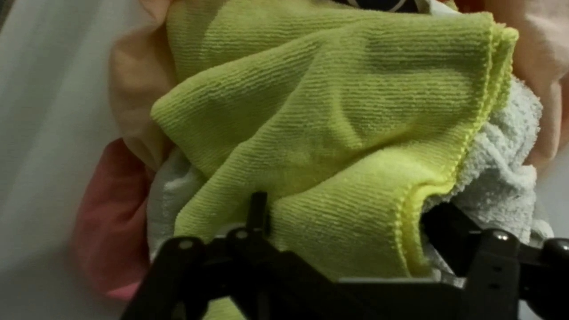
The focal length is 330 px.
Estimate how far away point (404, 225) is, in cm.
11.1
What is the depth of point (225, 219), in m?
0.15
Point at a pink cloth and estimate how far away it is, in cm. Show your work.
Location: (109, 246)
Endpoints: (110, 295), (111, 142)
Size in the image = √((111 − 110)² + (295 − 142)²) = 153 px
Actual size ≈ 8.8 cm
Depth = focal length × actual size ÷ size in the image = 330 × 8.8 ÷ 153 = 19.0 cm
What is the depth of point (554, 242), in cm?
11.1
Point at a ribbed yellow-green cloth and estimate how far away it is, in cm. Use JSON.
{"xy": [334, 98], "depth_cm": 12.9}
